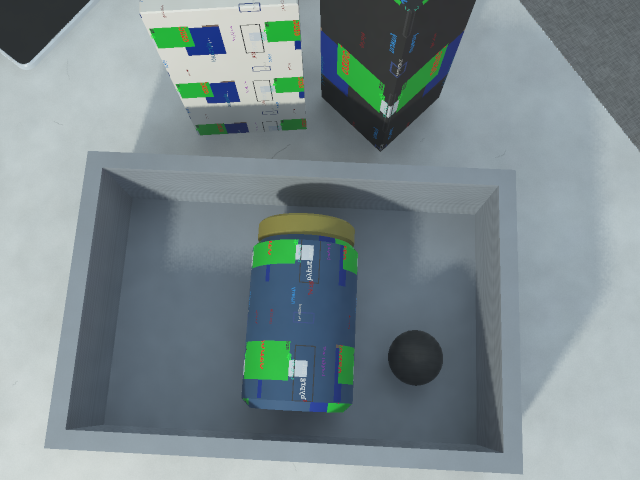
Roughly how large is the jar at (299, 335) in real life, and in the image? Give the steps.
Physical size ≈ 13.0 cm
Edge pixels: (296, 410), (305, 213)
Size in the image = sqrt((305 - 296)^2 + (410 - 213)^2) = 197 px
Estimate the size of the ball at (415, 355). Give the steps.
Physical size ≈ 3.8 cm
Edge pixels: (415, 330), (415, 385)
Size in the image = 385 - 330 = 55 px
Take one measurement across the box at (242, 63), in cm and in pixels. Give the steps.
Physical size ≈ 9.0 cm
Edge pixels: (166, 68), (302, 60)
Size in the image = sqrt((302 - 166)^2 + (68 - 60)^2) = 136 px
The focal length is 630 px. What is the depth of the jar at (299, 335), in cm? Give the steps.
Distance from the camera = focal length * physical size / size in the image = 630 * 13.0 / 197 = 41.6 cm
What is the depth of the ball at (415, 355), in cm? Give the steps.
Distance from the camera = focal length * physical size / size in the image = 630 * 3.8 / 55 = 43.5 cm
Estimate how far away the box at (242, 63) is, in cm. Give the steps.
Distance from the camera = focal length * physical size / size in the image = 630 * 9.0 / 136 = 41.7 cm
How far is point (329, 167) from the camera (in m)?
0.441
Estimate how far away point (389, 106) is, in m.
0.442
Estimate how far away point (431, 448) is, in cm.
40.3
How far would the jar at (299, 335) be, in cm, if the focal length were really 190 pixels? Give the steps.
Distance from the camera = focal length * physical size / size in the image = 190 * 13.0 / 197 = 12.5 cm
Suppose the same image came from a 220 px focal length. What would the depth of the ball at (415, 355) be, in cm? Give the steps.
Distance from the camera = focal length * physical size / size in the image = 220 * 3.8 / 55 = 15.2 cm
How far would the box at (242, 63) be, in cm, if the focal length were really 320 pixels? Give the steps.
Distance from the camera = focal length * physical size / size in the image = 320 * 9.0 / 136 = 21.2 cm
